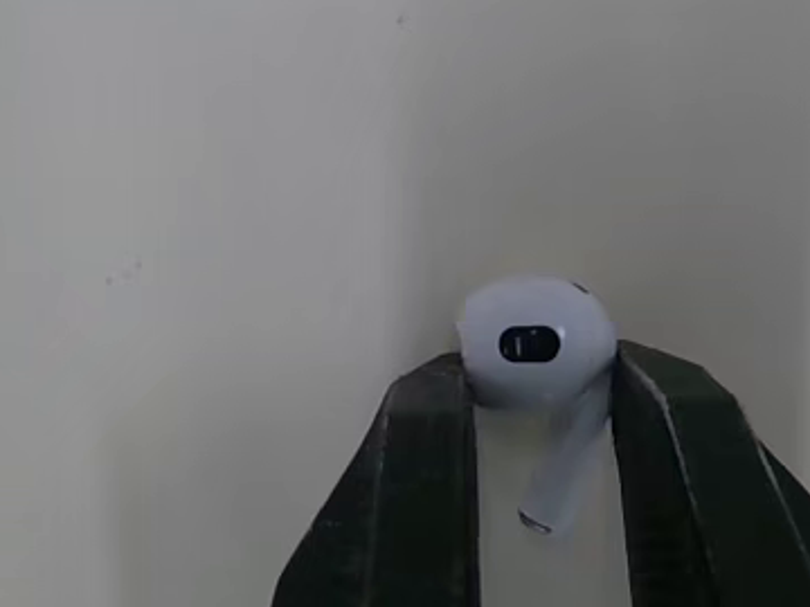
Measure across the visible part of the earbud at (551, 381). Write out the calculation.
Actual size ≈ 2.4 cm
Endpoints: (514, 280), (588, 478)
Apparent size = √((588 − 514)² + (478 − 280)²) = 211 px
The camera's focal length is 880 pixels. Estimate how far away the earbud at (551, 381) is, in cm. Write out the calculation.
Depth = focal length × actual size / apparent size = 880 × 2.4 / 211 = 10.0 cm
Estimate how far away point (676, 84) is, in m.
0.098
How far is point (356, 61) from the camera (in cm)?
9.6
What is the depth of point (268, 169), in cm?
9.8
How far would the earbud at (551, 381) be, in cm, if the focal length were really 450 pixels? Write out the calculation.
Depth = focal length × actual size / apparent size = 450 × 2.4 / 211 = 5.1 cm
